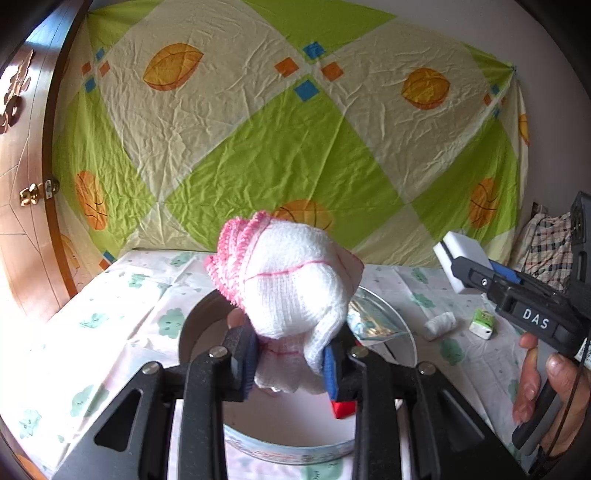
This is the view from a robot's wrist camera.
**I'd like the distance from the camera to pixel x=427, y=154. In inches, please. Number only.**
16.2

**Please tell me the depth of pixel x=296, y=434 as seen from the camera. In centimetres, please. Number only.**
16.9

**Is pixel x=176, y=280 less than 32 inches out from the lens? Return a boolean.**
true

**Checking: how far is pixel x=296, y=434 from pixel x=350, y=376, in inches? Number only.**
6.6

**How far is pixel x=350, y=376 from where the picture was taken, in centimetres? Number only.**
7.1

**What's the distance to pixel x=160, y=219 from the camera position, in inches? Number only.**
18.1

